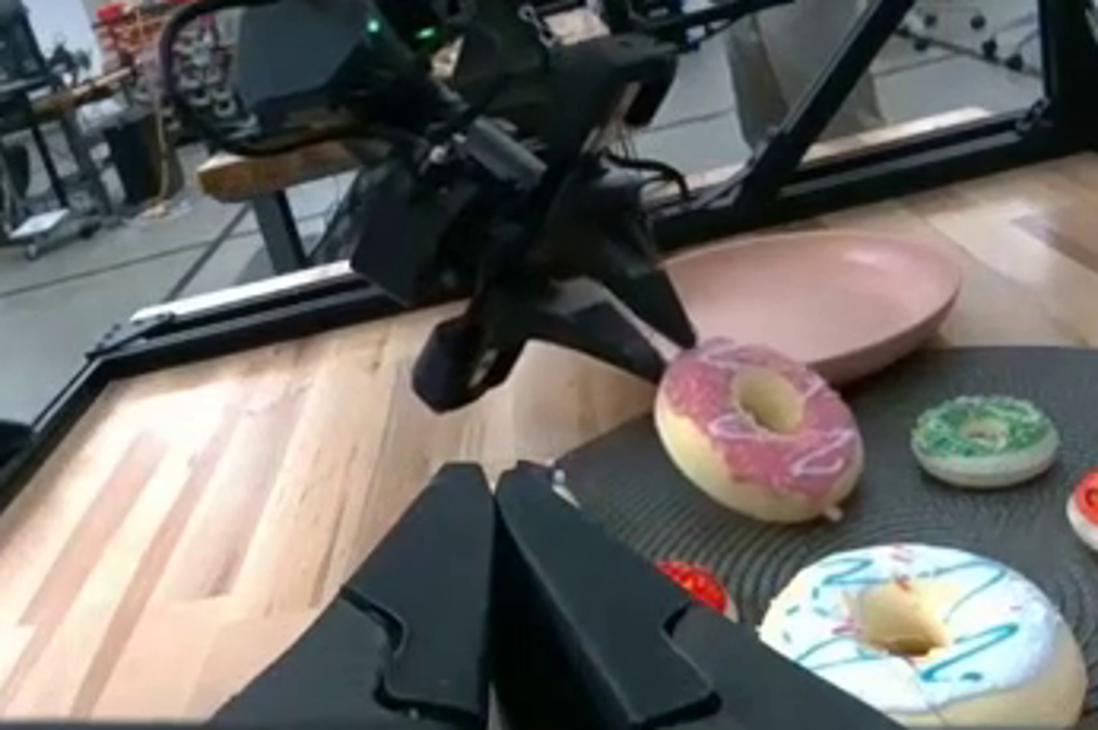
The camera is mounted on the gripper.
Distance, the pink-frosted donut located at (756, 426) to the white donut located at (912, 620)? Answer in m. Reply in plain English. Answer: Measured in 3D, the distance from the pink-frosted donut located at (756, 426) to the white donut located at (912, 620) is 0.111 m.
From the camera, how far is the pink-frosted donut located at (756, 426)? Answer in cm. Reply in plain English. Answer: Relative to the camera, the pink-frosted donut located at (756, 426) sits at a depth of 39.8 cm.
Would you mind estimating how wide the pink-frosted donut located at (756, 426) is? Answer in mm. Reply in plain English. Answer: To grasp the pink-frosted donut located at (756, 426), the gripper must open about 81 mm.
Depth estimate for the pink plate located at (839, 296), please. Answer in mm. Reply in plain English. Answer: Relative to the camera, the pink plate located at (839, 296) sits at a depth of 562 mm.
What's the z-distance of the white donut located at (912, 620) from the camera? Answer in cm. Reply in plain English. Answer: The white donut located at (912, 620) has a depth from the camera of 30.0 cm.
